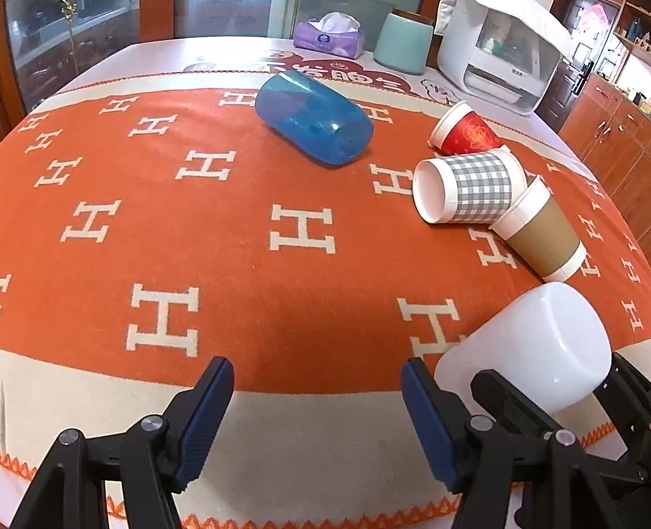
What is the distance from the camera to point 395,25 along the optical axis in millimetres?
477

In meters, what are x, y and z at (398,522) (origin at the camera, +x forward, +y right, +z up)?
(0.119, 0.040, -0.137)

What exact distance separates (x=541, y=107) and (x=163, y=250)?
12.058ft

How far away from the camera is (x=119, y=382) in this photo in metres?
0.137

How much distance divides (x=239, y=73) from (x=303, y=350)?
435 millimetres

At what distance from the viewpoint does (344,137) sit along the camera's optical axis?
0.842 ft

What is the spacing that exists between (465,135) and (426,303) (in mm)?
208

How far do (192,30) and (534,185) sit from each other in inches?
32.09

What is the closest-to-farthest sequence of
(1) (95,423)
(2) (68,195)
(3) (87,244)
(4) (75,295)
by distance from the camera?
(1) (95,423) < (4) (75,295) < (3) (87,244) < (2) (68,195)

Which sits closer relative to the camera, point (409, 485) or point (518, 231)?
point (409, 485)

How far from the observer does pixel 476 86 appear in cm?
55.5

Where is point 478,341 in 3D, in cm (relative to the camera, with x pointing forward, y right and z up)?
(14.2, 7.9, -3.9)

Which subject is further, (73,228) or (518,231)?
(518,231)

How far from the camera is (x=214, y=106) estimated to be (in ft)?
1.064

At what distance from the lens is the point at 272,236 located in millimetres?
219

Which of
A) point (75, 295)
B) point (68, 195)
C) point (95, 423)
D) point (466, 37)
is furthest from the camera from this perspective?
point (466, 37)

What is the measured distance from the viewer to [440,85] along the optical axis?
22.00 inches

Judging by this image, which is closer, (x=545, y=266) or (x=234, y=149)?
(x=545, y=266)

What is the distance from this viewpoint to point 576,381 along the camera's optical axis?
3.64 inches

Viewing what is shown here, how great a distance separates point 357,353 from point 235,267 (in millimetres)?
96

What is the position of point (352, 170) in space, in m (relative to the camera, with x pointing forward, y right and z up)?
(0.284, 0.026, 0.089)

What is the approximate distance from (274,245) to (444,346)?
13.5 centimetres

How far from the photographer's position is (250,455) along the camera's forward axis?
132 mm
